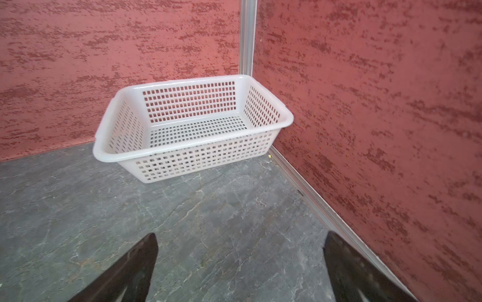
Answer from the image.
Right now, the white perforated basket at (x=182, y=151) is 8.7 inches from the gripper tips.
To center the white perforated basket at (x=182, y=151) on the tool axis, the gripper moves 3.6 inches left and 1.9 inches down.
